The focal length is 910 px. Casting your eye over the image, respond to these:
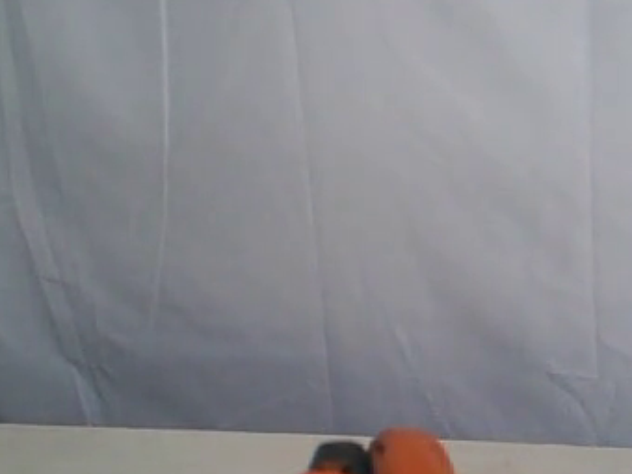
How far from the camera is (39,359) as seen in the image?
0.879m

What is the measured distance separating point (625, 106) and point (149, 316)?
1.487 feet

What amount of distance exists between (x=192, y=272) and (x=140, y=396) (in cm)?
13.7

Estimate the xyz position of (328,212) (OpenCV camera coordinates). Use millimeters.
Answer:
(11, -21, 791)

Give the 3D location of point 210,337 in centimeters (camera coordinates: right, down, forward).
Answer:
(-9.6, 9.2, 84.1)

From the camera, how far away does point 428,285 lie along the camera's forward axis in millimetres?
790

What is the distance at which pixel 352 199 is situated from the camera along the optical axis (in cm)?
78.4

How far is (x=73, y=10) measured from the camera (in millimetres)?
782

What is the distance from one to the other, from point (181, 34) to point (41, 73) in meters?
0.129

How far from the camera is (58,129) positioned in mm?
815

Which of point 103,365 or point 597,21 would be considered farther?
point 103,365

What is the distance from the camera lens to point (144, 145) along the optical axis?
0.806 m

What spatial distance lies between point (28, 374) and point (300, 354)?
26.6 cm

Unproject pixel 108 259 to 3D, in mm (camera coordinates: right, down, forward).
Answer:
(-187, 21, 840)

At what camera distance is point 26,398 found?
2.932ft

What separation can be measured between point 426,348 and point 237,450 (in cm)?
19.0

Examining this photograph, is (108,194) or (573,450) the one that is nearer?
(573,450)

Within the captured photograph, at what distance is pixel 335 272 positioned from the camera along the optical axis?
2.634ft

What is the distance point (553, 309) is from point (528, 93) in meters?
0.184

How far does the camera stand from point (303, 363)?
0.829m
